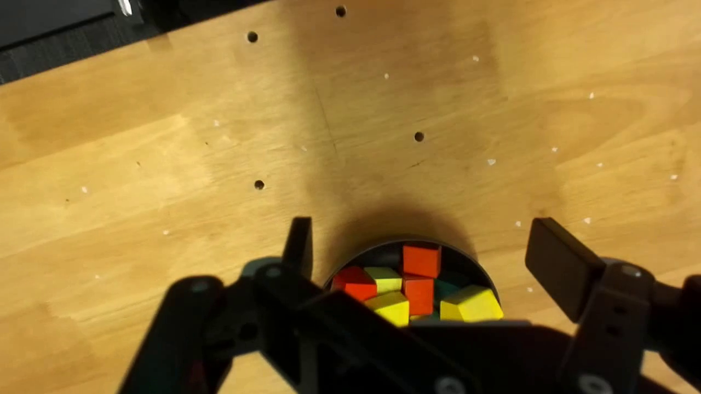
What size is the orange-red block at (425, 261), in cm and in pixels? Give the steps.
Real size ≈ 3.4 cm
Edge pixels: (403, 261), (440, 261)
Size in pixels = 440 − 403 = 37 px
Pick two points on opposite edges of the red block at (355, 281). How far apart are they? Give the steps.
Real size ≈ 4.1 cm
Edge pixels: (338, 273), (377, 292)
Size in pixels = √((377 − 338)² + (292 − 273)²) = 43 px
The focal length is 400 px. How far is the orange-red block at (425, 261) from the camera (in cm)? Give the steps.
Depth = focal length × real size / size in pixels = 400 × 3.4 / 37 = 36.8 cm
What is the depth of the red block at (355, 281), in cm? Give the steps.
Depth = focal length × real size / size in pixels = 400 × 4.1 / 43 = 38.1 cm
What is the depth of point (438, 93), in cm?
37.5
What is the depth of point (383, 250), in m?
0.400
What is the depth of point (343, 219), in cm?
39.8
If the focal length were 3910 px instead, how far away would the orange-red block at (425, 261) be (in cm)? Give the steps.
Depth = focal length × real size / size in pixels = 3910 × 3.4 / 37 = 359.3 cm
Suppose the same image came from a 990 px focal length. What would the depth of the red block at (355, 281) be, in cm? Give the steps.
Depth = focal length × real size / size in pixels = 990 × 4.1 / 43 = 94.4 cm
